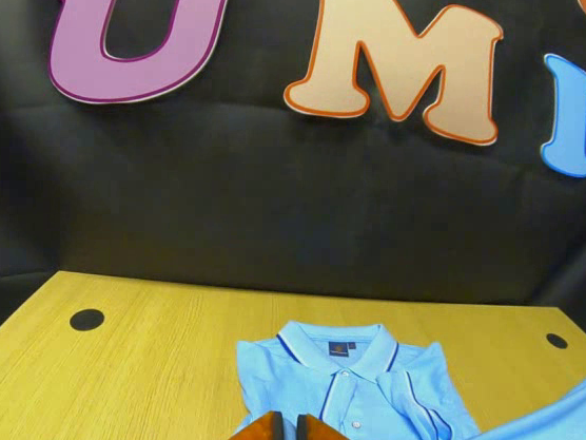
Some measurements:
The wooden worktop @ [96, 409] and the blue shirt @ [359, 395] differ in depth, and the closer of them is the wooden worktop.
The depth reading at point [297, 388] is 323 mm.
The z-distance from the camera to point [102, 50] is 352 mm.
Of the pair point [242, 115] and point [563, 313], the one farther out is point [563, 313].
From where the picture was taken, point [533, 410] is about 289 mm away.
